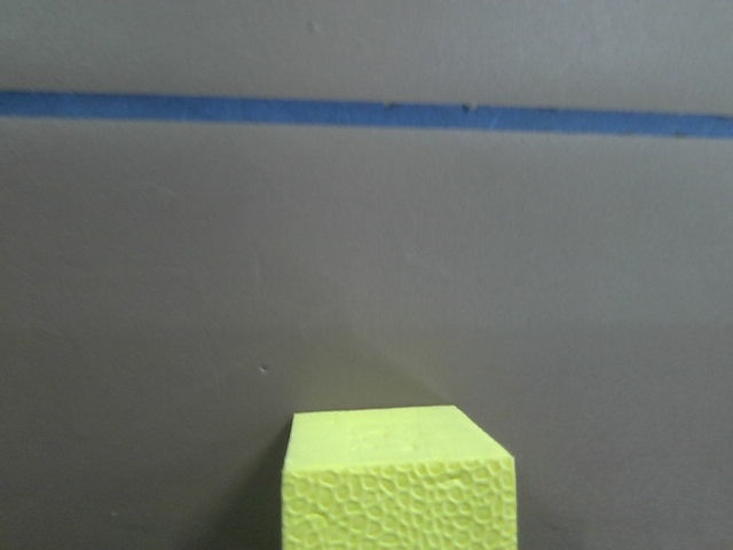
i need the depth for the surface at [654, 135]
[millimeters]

It's 214 millimeters away.

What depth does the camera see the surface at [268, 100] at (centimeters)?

Roughly 20 centimeters.

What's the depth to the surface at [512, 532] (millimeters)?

I'd say 141 millimeters.

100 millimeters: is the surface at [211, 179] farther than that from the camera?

yes

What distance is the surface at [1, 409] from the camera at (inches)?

It's roughly 7 inches from the lens.

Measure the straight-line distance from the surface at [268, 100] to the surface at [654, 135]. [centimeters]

About 15 centimeters apart.

